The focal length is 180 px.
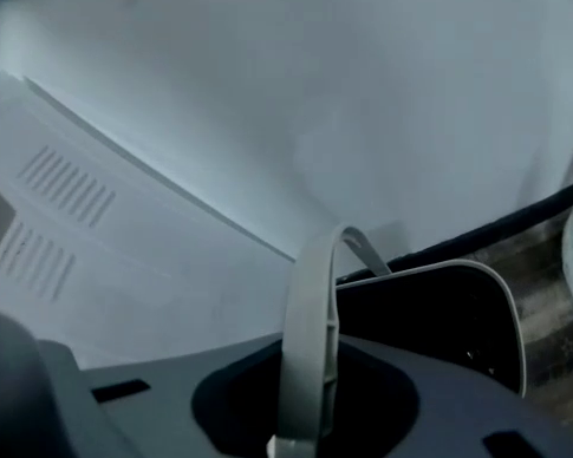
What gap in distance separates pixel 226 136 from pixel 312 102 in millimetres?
87

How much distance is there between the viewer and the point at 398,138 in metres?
0.142

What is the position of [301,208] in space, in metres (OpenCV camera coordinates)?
(0.019, -0.027, 0.233)

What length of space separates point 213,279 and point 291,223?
132mm

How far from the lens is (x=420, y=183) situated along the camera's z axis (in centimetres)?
17.3

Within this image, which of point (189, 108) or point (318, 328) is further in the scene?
point (189, 108)

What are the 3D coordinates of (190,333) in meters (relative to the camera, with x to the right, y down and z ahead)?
(-0.112, 0.113, 0.175)

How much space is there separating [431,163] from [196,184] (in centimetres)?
27.6

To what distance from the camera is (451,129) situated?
0.118m

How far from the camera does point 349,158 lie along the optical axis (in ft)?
0.555

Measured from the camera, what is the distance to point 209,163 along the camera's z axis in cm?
19.3

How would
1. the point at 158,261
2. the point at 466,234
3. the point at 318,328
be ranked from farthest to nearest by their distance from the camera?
1. the point at 466,234
2. the point at 158,261
3. the point at 318,328

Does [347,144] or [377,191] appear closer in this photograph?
[347,144]

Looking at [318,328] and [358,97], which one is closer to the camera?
[318,328]

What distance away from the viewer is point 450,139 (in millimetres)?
126

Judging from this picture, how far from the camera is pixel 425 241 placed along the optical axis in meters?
0.254

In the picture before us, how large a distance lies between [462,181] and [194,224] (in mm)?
353

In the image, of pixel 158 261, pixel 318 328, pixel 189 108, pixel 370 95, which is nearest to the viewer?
pixel 318 328

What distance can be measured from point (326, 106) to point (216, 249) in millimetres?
219

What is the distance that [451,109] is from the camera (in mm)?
105

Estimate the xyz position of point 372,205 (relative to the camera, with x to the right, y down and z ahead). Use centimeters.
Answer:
(11.0, -3.2, 21.3)

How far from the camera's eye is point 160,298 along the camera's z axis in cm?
17.0

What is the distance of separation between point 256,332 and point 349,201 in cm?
22.3
